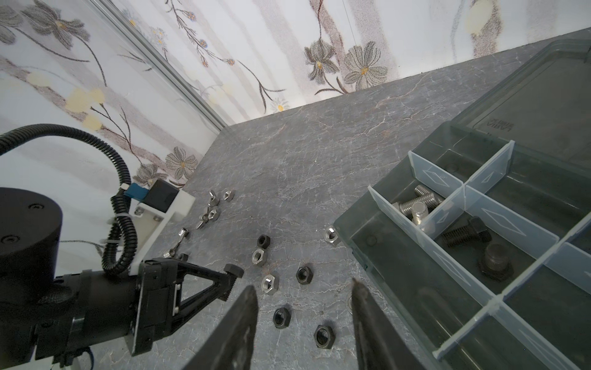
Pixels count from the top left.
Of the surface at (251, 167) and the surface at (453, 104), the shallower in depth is the surface at (453, 104).
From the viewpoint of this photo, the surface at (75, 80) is 0.54 metres away.
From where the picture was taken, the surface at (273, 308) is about 0.30 metres away.
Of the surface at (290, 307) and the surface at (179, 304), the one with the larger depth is the surface at (290, 307).
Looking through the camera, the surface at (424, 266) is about 0.23 metres away.
